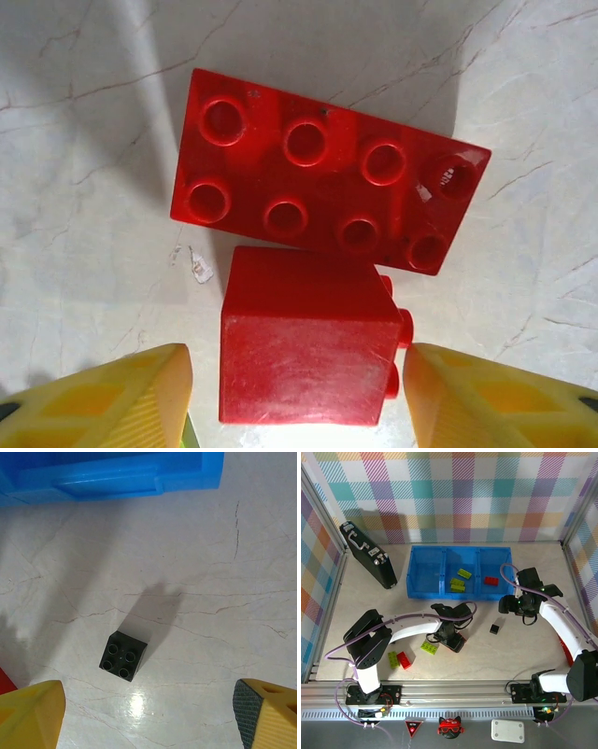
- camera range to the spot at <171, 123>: 89 millimetres.
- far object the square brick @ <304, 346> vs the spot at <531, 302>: The spot at <531, 302>.
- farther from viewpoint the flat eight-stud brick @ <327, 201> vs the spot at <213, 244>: The spot at <213, 244>.
